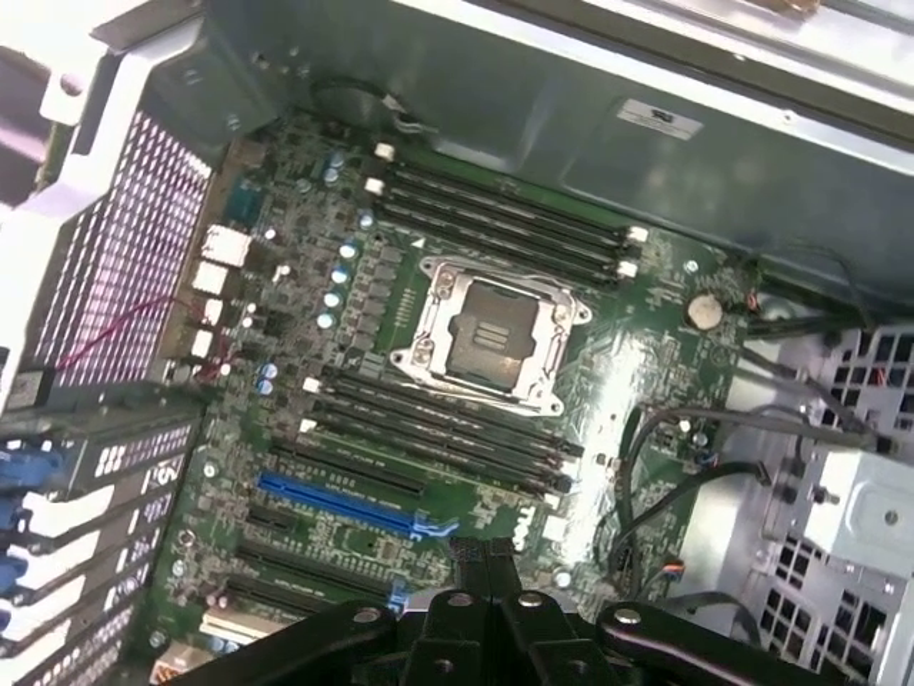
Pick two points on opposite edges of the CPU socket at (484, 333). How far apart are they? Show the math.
True size ~ 8.6 cm
Endpoints: (421, 315), (563, 357)
Size in the image = sqrt((563 - 421)**2 + (357 - 315)**2) = 148 px
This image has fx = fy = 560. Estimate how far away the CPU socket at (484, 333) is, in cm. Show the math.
Depth = focal length * true size / size in the image = 560 * 8.6 / 148 = 32.5 cm
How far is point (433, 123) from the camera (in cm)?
29.8
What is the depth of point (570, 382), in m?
0.328
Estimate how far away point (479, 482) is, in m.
0.324
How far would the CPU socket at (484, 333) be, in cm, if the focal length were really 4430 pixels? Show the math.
Depth = focal length * true size / size in the image = 4430 * 8.6 / 148 = 257.4 cm
